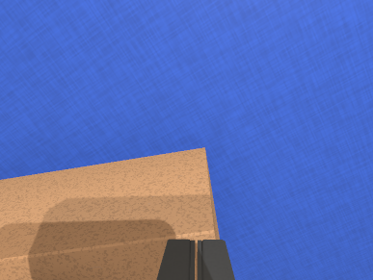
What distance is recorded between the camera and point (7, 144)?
0.645 ft

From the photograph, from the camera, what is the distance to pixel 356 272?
9.03 inches

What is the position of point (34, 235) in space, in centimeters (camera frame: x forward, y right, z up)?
(13.5, -6.6, -4.2)

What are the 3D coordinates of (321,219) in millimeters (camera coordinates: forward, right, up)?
(213, 92, -56)

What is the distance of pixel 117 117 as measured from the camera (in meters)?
0.190

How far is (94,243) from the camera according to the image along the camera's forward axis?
122 millimetres

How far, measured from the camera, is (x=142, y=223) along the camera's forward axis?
0.422ft

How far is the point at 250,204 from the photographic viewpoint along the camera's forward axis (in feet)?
0.688

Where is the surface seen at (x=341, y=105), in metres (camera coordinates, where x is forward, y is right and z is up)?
(0.186, 0.088, 0.019)

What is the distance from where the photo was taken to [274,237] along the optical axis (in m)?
0.219

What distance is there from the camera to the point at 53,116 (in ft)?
0.624

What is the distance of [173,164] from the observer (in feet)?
0.590
